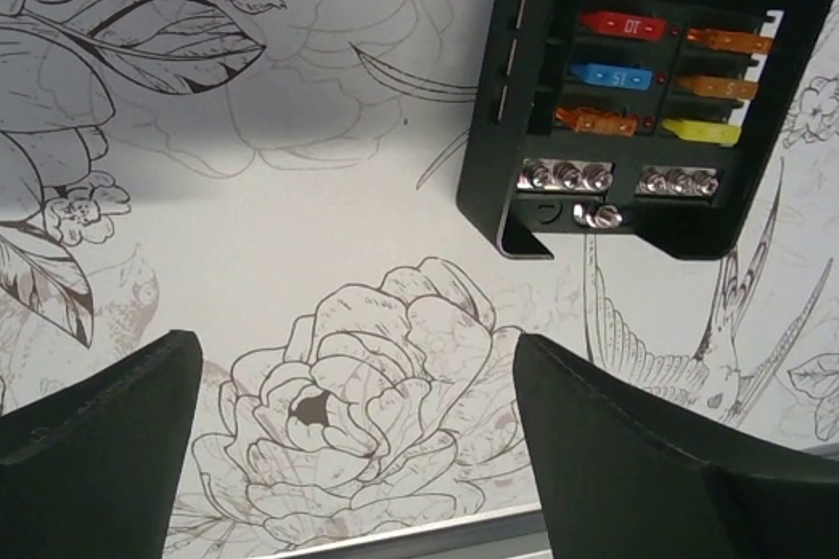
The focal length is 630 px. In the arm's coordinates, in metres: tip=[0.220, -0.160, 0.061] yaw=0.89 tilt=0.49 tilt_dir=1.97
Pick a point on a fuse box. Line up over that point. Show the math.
Fuse box: pixel (645, 58)
Spot straight below the gripper: (298, 248)
Error right in the image ~ 0.094 m
Error up in the image ~ 0.059 m
Image right, in the arm's axes = (cos(yaw), sin(yaw)) = (cos(0.89), sin(0.89)) = (0.629, 0.777)
Image up, in the arm's axes = (-sin(yaw), cos(yaw)) = (-0.777, 0.629)
Move = error right * image right + error up * image up = 0.094 * (0.629, 0.777) + 0.059 * (-0.777, 0.629) = (0.013, 0.110) m
Goal = tip + move = (0.220, -0.160) + (0.013, 0.110) = (0.233, -0.050) m
Distance to move = sqrt(0.013**2 + 0.110**2) = 0.111 m
Lined up already (within 0.02 m)? 0.111 >= 0.02, so no
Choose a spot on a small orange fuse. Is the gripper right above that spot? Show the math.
Small orange fuse: pixel (584, 121)
Spot straight below the gripper: (298, 248)
Error right in the image ~ 0.074 m
Error up in the image ~ 0.043 m
Image right, in the arm's axes = (cos(yaw), sin(yaw)) = (cos(0.89), sin(0.89)) = (0.629, 0.777)
Image up, in the arm's axes = (-sin(yaw), cos(yaw)) = (-0.777, 0.629)
Move = error right * image right + error up * image up = 0.074 * (0.629, 0.777) + 0.043 * (-0.777, 0.629) = (0.013, 0.085) m
Goal = tip + move = (0.220, -0.160) + (0.013, 0.085) = (0.233, -0.075) m
Distance to move = sqrt(0.013**2 + 0.085**2) = 0.086 m
Lined up (within 0.02 m)? 0.086 >= 0.02, so no
